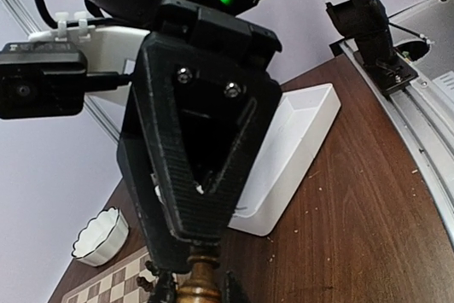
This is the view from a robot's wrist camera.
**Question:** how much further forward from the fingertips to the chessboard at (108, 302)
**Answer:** Roughly 16.1 centimeters.

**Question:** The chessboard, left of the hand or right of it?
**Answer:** Left.

